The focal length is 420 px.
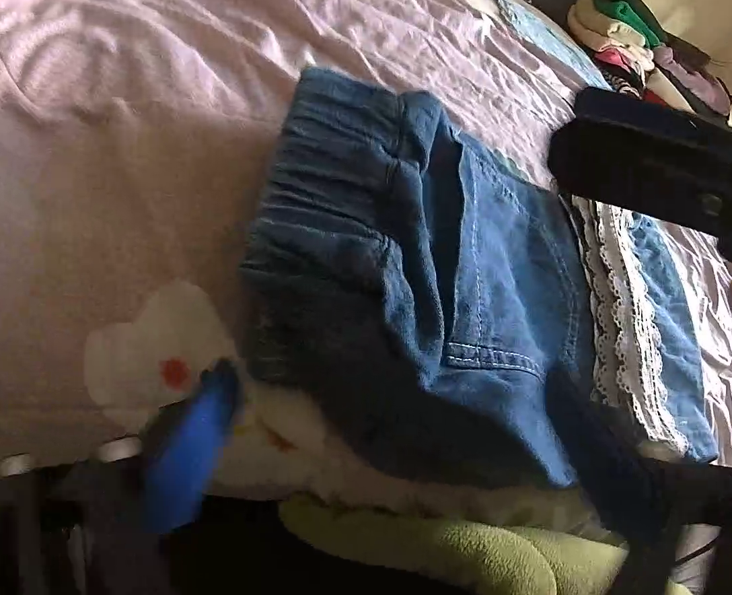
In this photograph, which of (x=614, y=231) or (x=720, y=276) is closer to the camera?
(x=614, y=231)

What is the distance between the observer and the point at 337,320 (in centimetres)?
11.0

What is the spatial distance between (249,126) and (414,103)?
0.073m

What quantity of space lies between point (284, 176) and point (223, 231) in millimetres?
43

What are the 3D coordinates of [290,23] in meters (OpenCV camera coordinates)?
(-0.052, -0.177, 0.224)

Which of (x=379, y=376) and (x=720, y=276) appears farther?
(x=720, y=276)

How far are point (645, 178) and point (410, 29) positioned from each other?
0.316 meters

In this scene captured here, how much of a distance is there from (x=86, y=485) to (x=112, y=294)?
0.243 ft

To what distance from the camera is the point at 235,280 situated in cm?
13.6

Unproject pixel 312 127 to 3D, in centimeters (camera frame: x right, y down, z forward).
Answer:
(-1.6, -4.9, 11.3)

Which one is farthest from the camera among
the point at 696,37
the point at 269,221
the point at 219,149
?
the point at 696,37

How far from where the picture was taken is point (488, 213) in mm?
181

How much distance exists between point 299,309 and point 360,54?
8.23 inches

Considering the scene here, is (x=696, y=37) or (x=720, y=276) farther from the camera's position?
(x=696, y=37)

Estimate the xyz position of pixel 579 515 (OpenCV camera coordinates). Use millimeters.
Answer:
(112, 121, 180)

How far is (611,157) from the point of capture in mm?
72

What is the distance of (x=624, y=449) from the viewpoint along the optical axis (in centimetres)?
6.6

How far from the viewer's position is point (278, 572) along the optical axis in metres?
0.124

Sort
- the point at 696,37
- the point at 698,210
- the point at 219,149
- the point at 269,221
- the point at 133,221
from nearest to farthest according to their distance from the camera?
the point at 698,210
the point at 269,221
the point at 133,221
the point at 219,149
the point at 696,37

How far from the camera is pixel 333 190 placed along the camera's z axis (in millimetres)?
111

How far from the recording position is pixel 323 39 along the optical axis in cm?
23.0

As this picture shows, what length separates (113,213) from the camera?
12.0 centimetres

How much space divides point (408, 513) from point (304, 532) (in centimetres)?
4.1
